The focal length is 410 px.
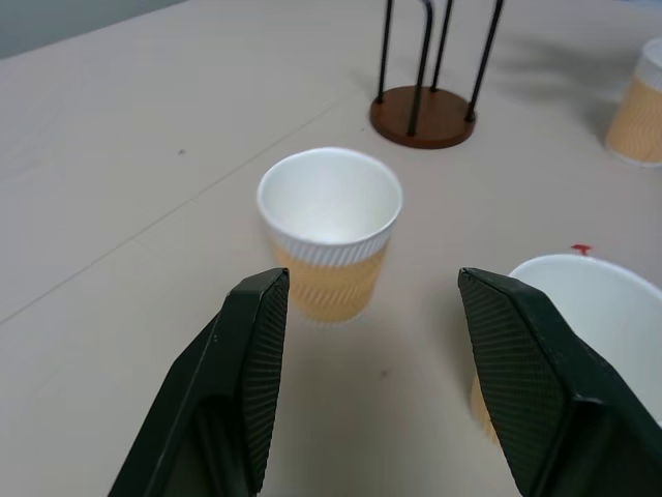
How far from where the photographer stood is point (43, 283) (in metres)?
0.277

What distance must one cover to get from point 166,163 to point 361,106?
0.199m

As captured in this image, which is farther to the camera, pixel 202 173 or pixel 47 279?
pixel 202 173

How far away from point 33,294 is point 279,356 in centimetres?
26.5

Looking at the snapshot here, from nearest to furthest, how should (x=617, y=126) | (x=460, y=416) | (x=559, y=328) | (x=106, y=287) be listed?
(x=559, y=328)
(x=460, y=416)
(x=106, y=287)
(x=617, y=126)

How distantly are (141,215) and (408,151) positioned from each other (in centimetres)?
23.1

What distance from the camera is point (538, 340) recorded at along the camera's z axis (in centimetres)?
6.7

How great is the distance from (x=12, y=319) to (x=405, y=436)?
25.3cm

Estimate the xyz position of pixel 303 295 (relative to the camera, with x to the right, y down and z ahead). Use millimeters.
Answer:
(-14, 24, 213)

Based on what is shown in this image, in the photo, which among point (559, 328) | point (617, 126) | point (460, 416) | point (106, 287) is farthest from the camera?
point (617, 126)

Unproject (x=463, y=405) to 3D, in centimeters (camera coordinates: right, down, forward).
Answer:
(7.1, 8.3, 21.7)

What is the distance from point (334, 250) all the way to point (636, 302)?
0.422ft

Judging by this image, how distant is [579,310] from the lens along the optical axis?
186 mm

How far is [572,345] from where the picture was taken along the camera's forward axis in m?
0.066

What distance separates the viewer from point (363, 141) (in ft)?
1.240

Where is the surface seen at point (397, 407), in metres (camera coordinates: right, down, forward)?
(0.035, 0.084, 0.217)

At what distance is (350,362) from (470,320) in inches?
5.69

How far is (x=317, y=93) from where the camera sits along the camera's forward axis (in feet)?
1.433

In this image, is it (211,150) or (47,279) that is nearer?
(47,279)

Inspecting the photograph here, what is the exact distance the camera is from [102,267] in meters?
0.284

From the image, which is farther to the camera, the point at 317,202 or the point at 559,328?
the point at 317,202

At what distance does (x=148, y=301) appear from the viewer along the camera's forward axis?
0.863 feet

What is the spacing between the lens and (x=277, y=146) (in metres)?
0.375
